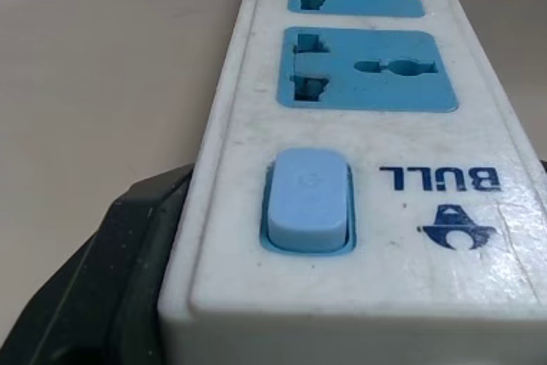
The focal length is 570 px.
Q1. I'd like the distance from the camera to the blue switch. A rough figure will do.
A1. 3 inches

